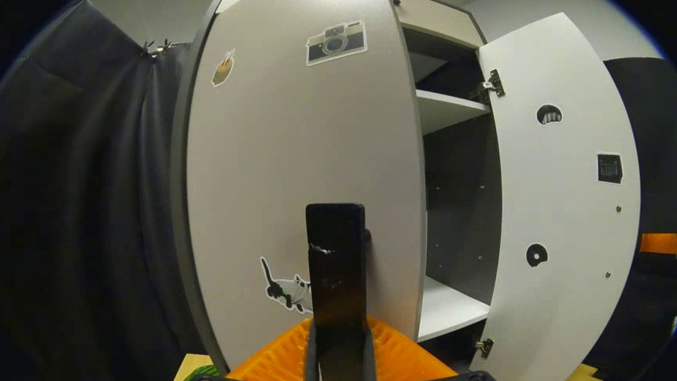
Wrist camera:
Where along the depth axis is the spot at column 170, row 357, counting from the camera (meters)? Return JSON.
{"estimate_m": 0.576}
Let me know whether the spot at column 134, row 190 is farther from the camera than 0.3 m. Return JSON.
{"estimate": true}
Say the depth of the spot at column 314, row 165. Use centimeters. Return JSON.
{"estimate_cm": 15.5}
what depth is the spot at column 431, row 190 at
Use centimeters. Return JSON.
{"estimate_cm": 60.6}
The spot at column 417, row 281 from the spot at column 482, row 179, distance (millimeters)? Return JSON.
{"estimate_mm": 379}
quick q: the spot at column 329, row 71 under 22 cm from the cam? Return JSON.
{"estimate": true}
